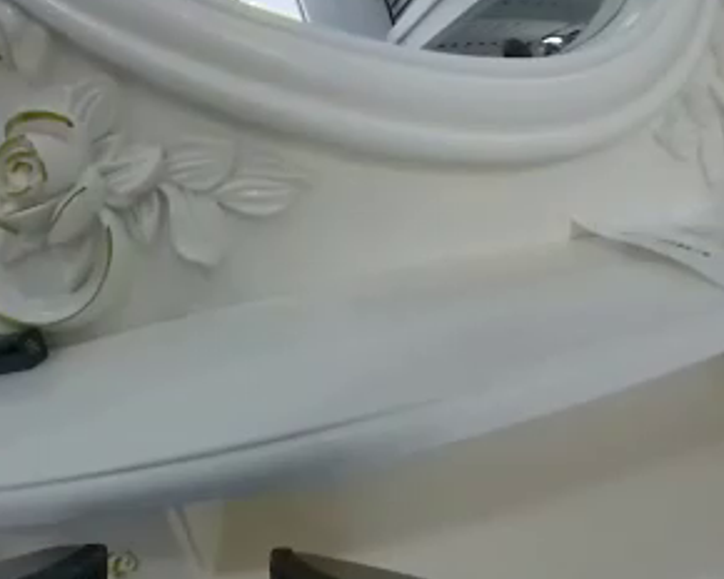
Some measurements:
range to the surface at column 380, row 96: 17.3 centimetres.
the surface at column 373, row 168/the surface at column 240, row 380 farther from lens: The surface at column 373, row 168.
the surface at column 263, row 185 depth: 18.3 centimetres.
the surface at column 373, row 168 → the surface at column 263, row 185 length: 5.4 centimetres.
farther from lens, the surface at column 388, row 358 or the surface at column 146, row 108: The surface at column 146, row 108.
